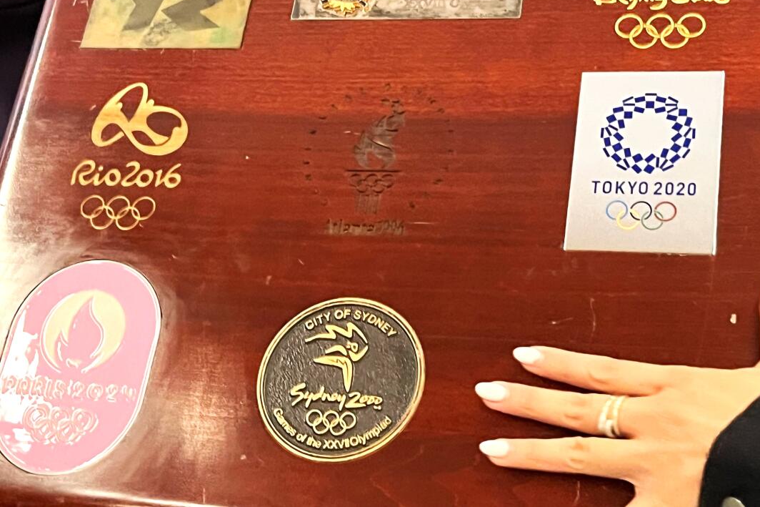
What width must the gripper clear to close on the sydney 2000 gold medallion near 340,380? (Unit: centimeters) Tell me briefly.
From the image, the width of the sydney 2000 gold medallion near 340,380 is estimated at 7.2cm.
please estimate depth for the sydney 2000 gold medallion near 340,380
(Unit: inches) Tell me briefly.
In camera coordinates, the sydney 2000 gold medallion near 340,380 has a depth of 21.5in.
